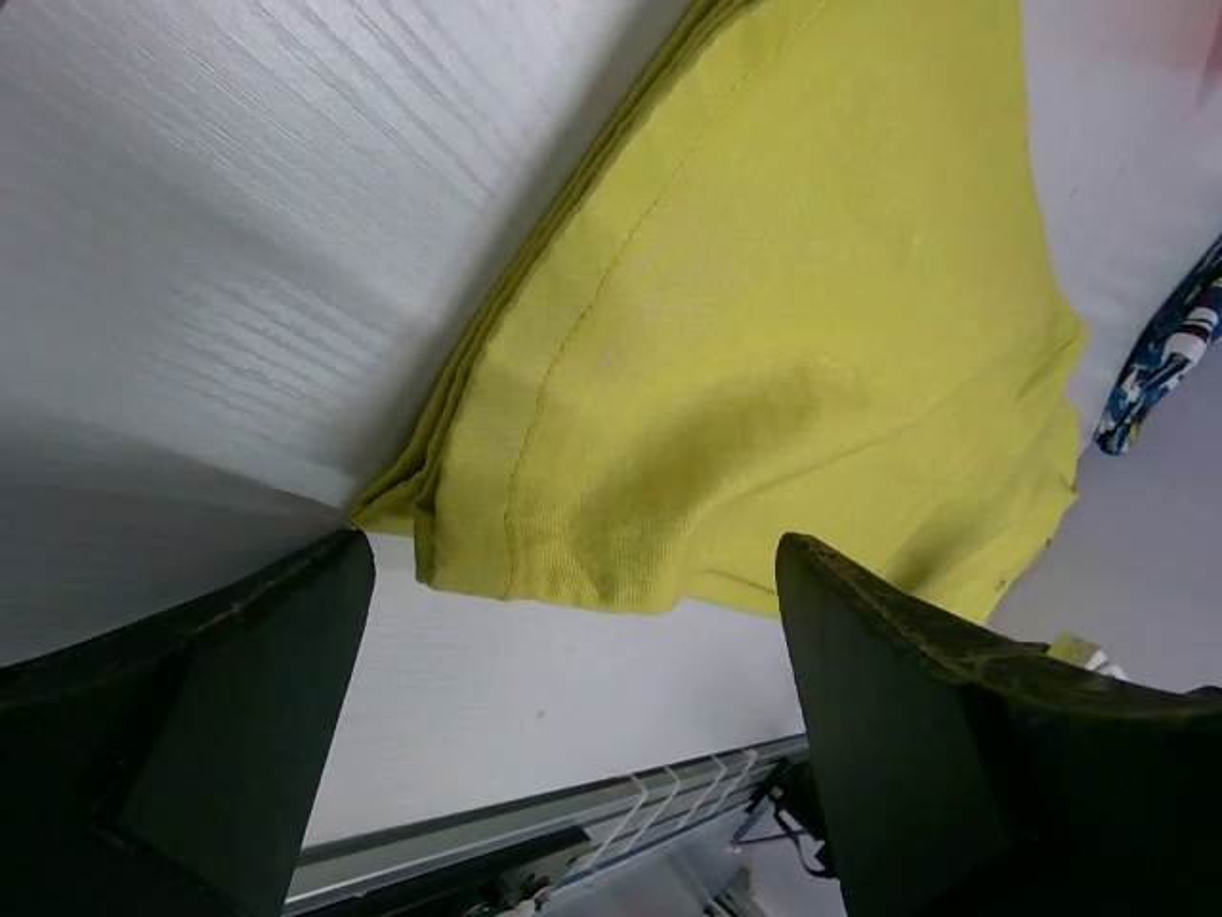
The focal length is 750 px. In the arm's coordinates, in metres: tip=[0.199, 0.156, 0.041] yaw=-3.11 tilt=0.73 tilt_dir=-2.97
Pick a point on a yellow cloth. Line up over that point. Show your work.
Yellow cloth: at (783, 316)
Going straight down, the gripper lands at: (508, 493)
Error right in the image ~ 0.095 m
Error up in the image ~ 0.001 m
Image right, in the arm's axes = (cos(yaw), sin(yaw)) = (cos(-3.11), sin(-3.11)) = (-1.000, -0.032)
Image up, in the arm's axes = (-sin(yaw), cos(yaw)) = (0.032, -1.000)
Move = error right * image right + error up * image up = 0.095 * (-1.000, -0.032) + 0.001 * (0.032, -1.000) = (-0.095, -0.004) m
New position = tip + move = (0.199, 0.156) + (-0.095, -0.004) = (0.104, 0.152) m
Length of the move = sqrt((-0.095)**2 + (-0.004)**2) = 0.095 m
Already lined up (within 0.02 m)? 0.095 >= 0.02, so no
